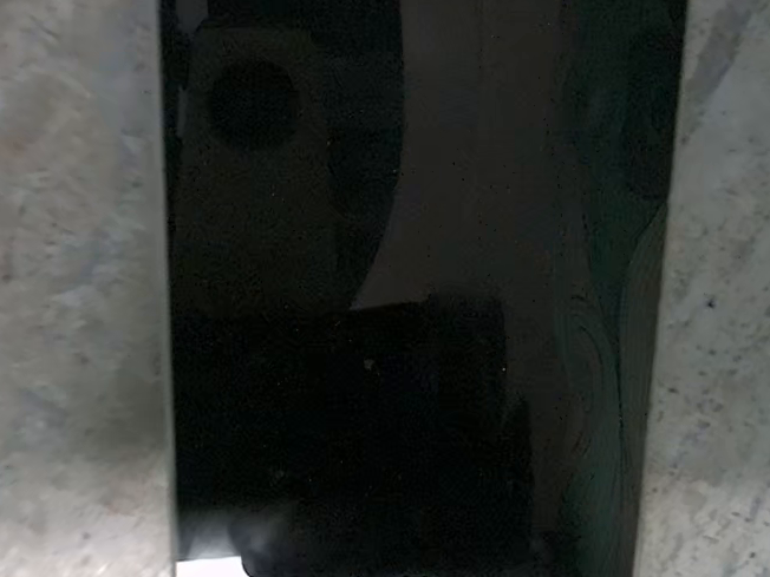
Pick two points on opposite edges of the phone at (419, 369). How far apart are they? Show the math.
Physical size ≈ 6.8 cm
Opposite edges: (169, 369), (650, 369)
Size in the image = 650 - 169 = 481 px
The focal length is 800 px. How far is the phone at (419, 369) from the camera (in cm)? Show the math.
Distance = focal length × physical size / size in the image = 800 × 6.8 / 481 = 11.3 cm
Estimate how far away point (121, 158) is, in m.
0.115
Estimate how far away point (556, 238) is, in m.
0.110
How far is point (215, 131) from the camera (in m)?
0.106
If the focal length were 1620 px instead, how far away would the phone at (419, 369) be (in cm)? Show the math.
Distance = focal length × physical size / size in the image = 1620 × 6.8 / 481 = 22.9 cm
